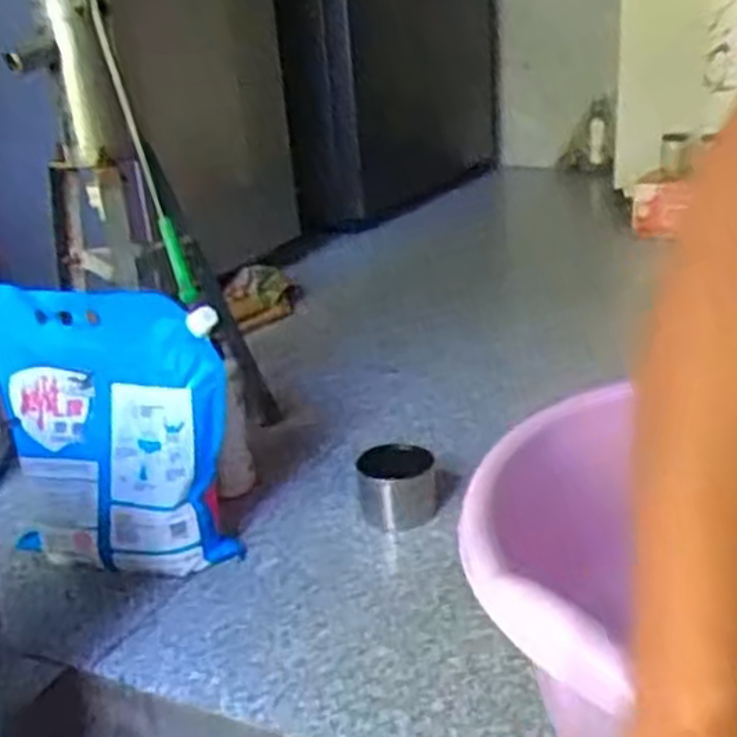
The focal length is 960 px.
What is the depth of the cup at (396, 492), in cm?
116.6
